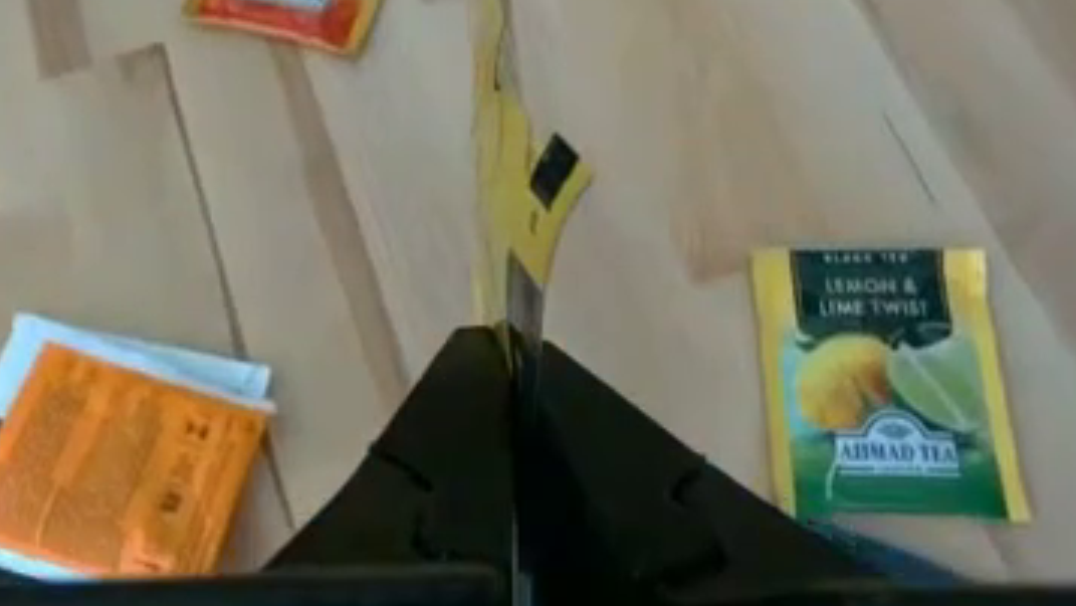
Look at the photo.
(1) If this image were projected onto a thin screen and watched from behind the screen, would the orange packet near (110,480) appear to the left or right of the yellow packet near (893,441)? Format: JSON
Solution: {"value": "right"}
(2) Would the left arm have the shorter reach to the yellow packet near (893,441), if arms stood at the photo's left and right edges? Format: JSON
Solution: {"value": "no"}
